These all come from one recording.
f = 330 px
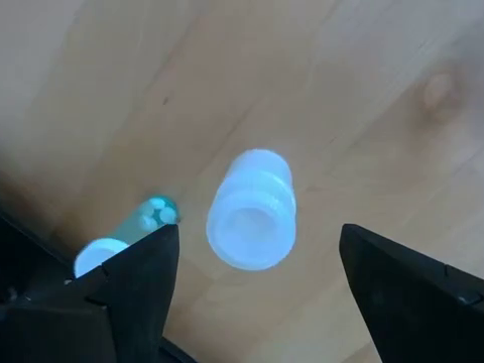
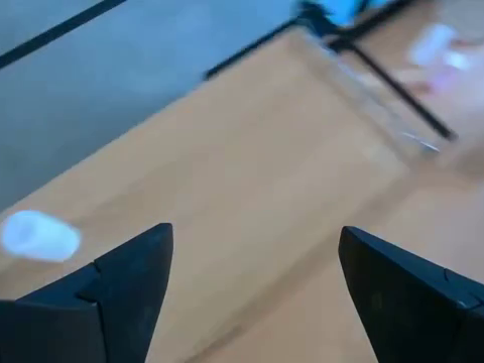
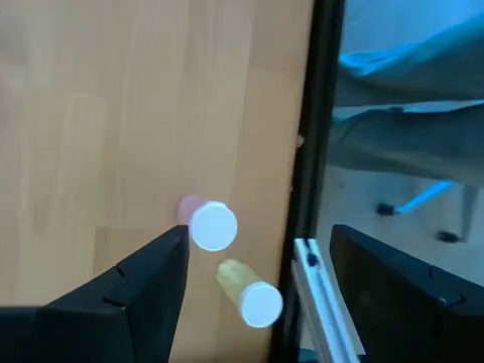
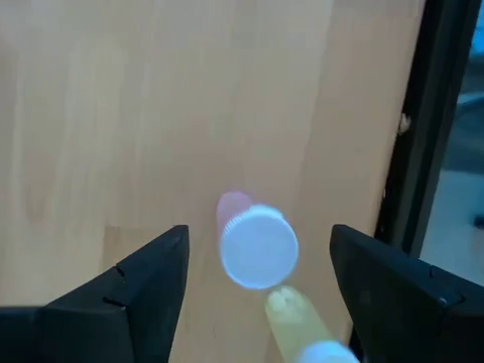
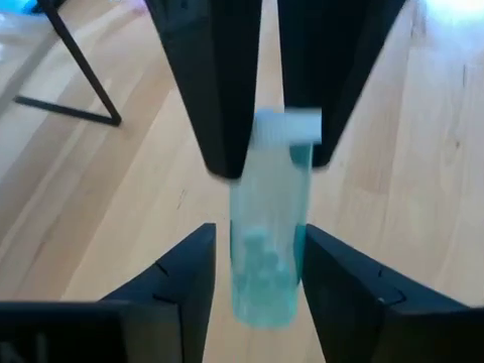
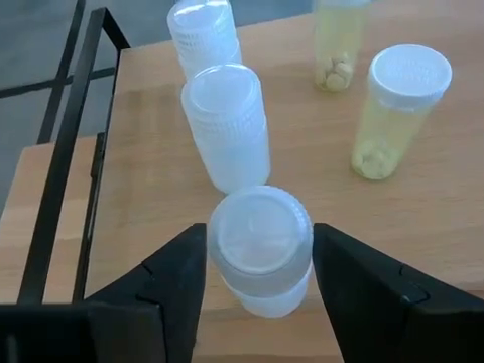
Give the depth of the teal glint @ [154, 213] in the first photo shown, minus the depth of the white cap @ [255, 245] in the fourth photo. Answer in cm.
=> 6.2 cm
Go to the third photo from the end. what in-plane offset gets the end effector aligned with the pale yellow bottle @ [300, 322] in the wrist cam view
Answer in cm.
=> Right: 2.2 cm and down: 5.1 cm
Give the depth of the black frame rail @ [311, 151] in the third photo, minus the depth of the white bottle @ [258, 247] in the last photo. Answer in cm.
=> 17.8 cm
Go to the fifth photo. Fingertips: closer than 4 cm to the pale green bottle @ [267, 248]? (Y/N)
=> Y
